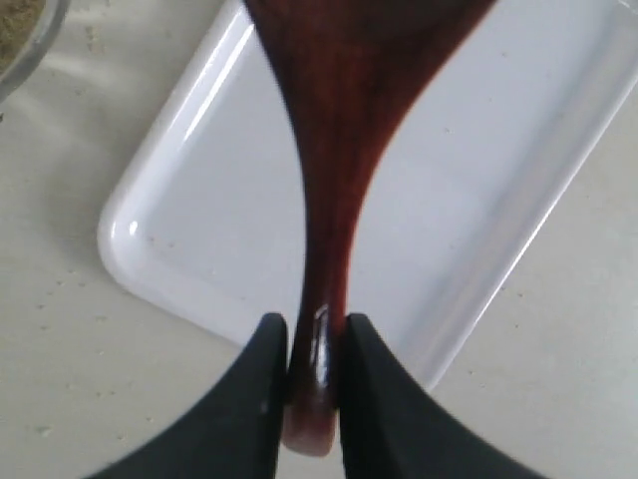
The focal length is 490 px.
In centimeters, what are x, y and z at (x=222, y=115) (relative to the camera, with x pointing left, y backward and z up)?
(4.4, -23.0, 4.8)

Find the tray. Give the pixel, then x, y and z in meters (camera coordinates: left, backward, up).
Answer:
(189, 200), at (0.061, -0.235, 0.009)

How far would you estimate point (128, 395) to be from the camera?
0.248 m

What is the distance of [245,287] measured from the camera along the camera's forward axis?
249 mm

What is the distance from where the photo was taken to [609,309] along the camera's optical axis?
0.304 m

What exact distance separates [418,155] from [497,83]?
0.056m

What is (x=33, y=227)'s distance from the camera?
22.3cm

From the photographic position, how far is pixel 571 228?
0.939ft

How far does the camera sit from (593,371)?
311mm

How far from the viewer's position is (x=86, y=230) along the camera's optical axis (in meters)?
0.228

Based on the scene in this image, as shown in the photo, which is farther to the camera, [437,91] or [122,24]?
[437,91]

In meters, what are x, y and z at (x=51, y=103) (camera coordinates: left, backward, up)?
(0.115, -0.215, 0.050)

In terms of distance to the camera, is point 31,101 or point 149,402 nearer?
point 31,101

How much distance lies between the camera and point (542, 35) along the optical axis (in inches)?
10.12

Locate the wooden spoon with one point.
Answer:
[338,129]

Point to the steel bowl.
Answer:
[28,46]

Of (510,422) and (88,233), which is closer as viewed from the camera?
(88,233)

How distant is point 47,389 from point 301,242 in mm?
141

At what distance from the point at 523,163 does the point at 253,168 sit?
147 millimetres

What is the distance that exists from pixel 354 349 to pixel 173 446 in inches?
1.64
